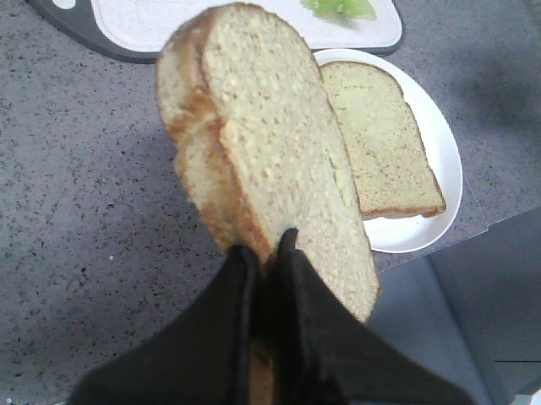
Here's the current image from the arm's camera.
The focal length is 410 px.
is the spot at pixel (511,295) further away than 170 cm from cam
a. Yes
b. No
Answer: b
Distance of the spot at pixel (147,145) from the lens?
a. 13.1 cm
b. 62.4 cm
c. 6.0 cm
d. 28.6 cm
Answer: d
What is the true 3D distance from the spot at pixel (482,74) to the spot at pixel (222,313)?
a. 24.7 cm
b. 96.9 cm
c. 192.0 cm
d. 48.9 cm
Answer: d
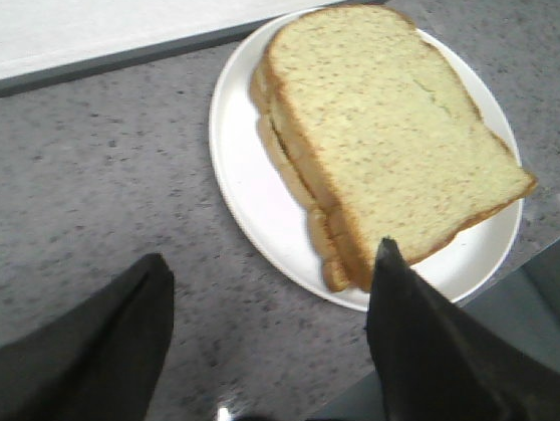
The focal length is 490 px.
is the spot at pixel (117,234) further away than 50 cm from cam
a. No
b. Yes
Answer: a
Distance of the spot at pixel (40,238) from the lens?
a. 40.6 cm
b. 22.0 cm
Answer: b
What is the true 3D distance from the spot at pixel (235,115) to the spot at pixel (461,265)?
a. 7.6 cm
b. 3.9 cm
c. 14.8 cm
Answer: c
